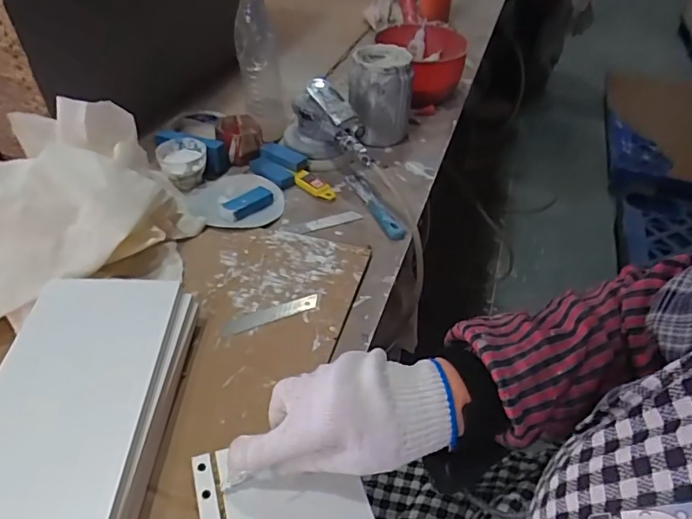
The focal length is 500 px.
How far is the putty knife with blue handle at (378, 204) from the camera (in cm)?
63.4
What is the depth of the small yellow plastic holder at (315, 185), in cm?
65.7
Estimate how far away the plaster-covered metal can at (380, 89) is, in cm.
73.1
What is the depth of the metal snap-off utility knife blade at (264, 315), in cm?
49.9
